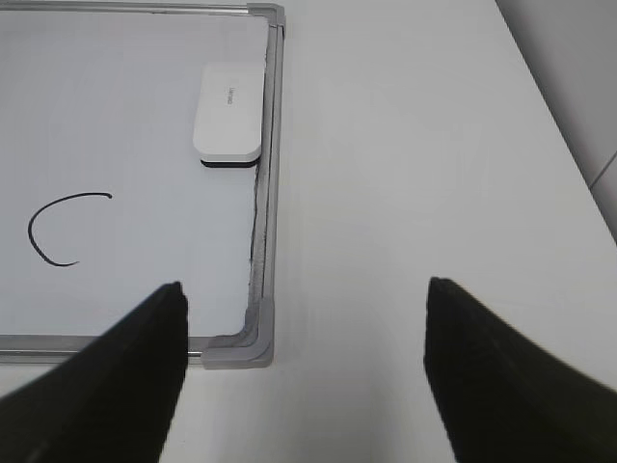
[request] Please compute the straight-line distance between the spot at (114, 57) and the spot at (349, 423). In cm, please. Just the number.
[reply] 45.6
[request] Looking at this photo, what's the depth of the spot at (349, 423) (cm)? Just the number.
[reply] 31.6
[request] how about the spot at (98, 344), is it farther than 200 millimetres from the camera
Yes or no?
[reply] no
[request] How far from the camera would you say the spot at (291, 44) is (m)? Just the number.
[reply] 0.573
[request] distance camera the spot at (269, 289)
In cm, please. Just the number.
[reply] 36.7
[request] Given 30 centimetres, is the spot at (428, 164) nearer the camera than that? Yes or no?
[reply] no
